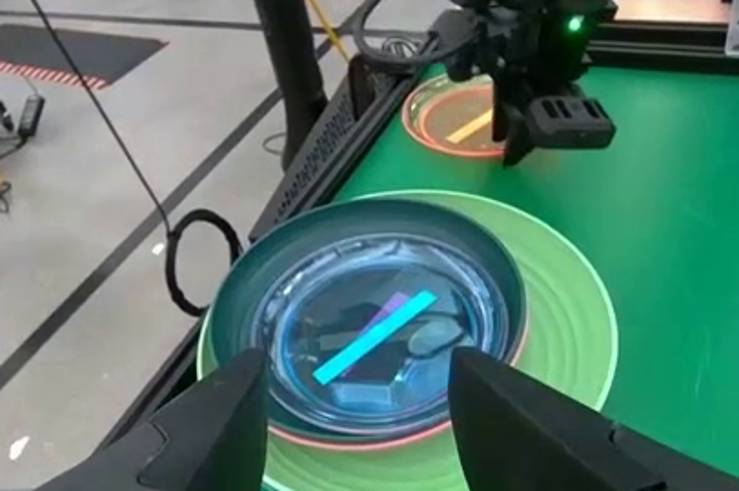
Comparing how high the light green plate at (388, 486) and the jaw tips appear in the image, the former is lower.
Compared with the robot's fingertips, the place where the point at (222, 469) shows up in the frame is lower.
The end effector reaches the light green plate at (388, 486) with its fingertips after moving 3 cm right, 14 cm down and 15 cm forward.
